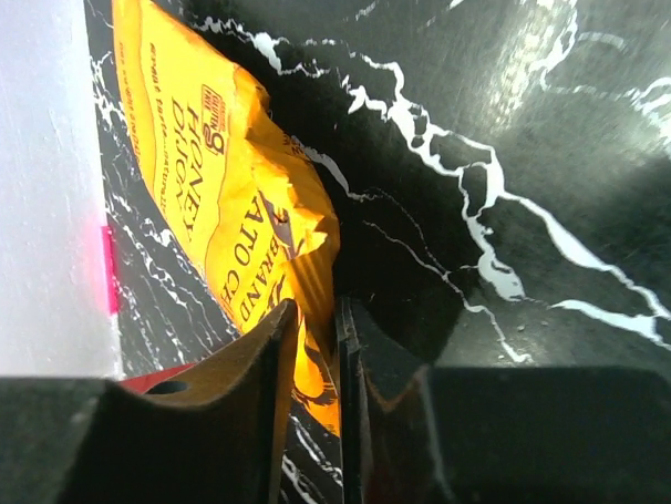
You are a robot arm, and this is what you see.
- 30 cm — is the spot at (436, 362) closer than that to the camera?
(A) Yes
(B) No
- A
- What depth does the camera see the spot at (542, 98) at?
(A) 8.4 cm
(B) 20.3 cm
(C) 13.1 cm
(D) 31.6 cm
- C
- Estimate how far from the lens the spot at (611, 83) is.
(A) 7.6 cm
(B) 11.7 cm
(C) 5.0 cm
- B
- Pick the nearer of the spot at (188, 288) and the spot at (349, 63).
(A) the spot at (349, 63)
(B) the spot at (188, 288)
- A
- Figure out whether the spot at (14, 17) or the spot at (259, 464) is nearer the camera.
(A) the spot at (14, 17)
(B) the spot at (259, 464)
- B
